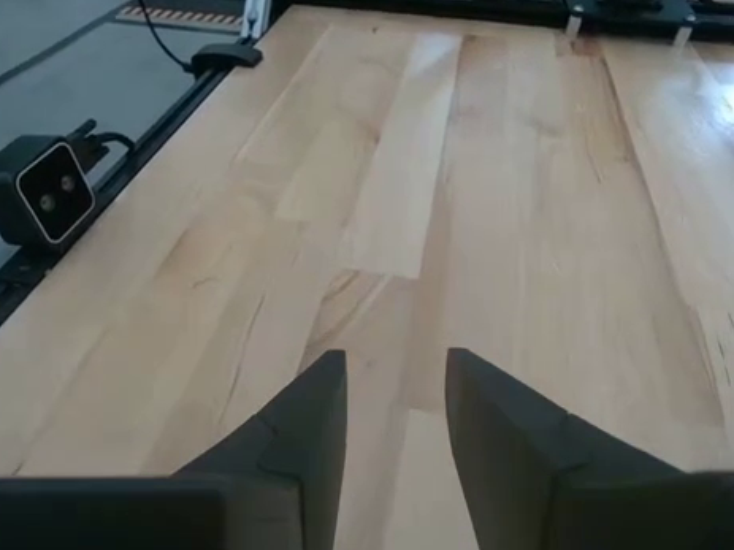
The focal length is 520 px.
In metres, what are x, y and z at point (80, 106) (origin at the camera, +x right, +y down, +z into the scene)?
(-1.132, -0.663, 2.007)

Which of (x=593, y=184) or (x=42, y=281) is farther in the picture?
(x=593, y=184)

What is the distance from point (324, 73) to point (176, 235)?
0.767 feet

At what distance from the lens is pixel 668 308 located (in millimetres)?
268

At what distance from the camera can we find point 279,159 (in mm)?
355

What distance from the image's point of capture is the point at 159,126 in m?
0.381

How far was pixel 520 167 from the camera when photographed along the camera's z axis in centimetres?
35.8

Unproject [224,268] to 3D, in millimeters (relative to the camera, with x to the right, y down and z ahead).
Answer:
(-77, -3, 277)

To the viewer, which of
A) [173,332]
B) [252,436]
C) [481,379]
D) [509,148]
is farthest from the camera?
[509,148]

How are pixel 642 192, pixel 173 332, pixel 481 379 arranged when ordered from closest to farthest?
pixel 481 379
pixel 173 332
pixel 642 192

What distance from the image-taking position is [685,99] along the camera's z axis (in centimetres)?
44.1

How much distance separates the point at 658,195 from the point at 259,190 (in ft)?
0.848

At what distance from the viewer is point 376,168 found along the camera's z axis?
351mm

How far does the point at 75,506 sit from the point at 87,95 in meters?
2.443

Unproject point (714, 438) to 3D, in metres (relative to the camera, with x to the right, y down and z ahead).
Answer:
(0.145, 0.068, 0.216)

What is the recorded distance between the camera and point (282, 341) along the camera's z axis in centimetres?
24.3

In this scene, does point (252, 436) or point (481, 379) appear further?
point (481, 379)

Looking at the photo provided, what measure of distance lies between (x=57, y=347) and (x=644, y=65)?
1.729 ft

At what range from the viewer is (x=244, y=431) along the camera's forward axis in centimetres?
6.8

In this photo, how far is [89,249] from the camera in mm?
284

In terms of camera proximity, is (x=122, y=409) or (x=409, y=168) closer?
(x=122, y=409)

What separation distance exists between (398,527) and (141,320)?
0.153 m
